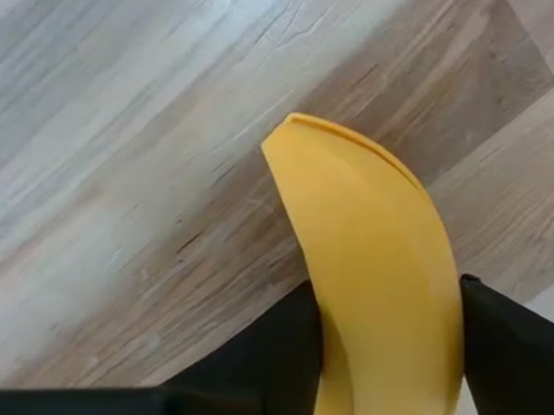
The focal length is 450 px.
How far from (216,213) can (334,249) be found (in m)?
0.041

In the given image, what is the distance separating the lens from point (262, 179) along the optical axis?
106 millimetres

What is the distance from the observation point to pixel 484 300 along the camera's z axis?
8.5cm

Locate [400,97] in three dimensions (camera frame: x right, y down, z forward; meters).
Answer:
(0.028, -0.025, 0.099)

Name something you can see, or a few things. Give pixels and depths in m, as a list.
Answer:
- table (105, 176): 0.109 m
- smooth yellow plastic banana (374, 300): 0.076 m

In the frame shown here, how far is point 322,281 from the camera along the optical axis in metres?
0.078

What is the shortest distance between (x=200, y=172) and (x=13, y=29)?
0.154ft

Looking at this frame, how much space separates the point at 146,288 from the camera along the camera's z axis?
0.115 meters

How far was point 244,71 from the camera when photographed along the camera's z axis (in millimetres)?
101

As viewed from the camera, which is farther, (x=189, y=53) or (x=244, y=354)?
(x=189, y=53)

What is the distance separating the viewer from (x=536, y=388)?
62mm

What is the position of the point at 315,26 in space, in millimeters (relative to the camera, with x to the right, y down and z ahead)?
(8, -39, 97)

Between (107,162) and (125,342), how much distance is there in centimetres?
4.6

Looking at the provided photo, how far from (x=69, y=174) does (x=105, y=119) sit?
16 mm

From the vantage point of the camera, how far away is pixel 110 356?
0.120 m

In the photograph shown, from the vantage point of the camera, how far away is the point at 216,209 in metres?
0.109

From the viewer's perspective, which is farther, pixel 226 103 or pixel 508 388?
pixel 226 103

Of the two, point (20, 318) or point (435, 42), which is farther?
point (20, 318)
